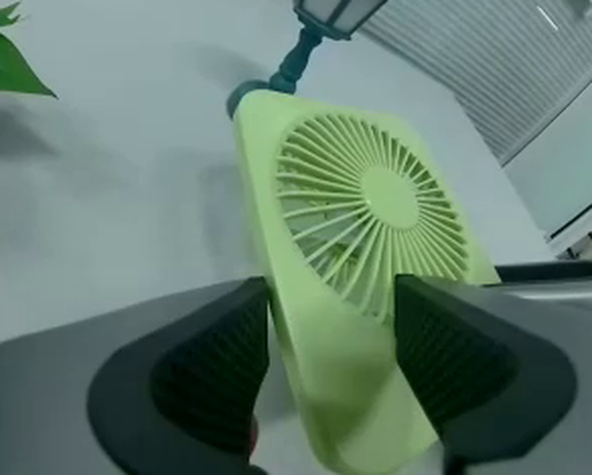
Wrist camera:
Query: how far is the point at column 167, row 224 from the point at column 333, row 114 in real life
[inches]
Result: ~4.6 in.
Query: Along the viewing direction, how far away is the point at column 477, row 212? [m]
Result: ~0.385 m.
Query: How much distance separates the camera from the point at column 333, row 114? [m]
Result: ~0.121 m.
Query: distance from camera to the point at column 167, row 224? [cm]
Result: ~17.9 cm.
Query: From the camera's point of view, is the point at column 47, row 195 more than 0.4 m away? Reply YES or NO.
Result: NO.
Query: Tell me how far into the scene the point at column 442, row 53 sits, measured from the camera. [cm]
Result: ~67.8 cm.
